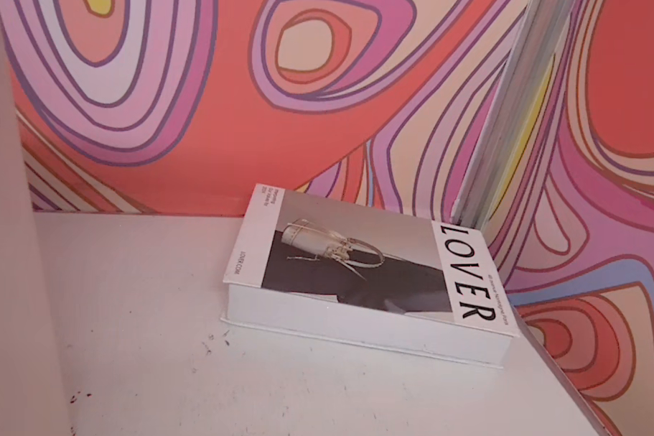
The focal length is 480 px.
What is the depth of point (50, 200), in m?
0.508
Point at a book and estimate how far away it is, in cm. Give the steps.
Position in the image: (339, 271)
Edges: (232, 251), (506, 297)
Apparent size = sqrt((506 - 232)^2 + (297 - 251)^2) = 278 px
Actual size: about 27.0 cm
Depth = focal length * actual size / apparent size = 480 * 27.0 / 278 = 46.6 cm
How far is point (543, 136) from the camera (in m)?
0.562
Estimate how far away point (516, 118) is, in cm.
59.7
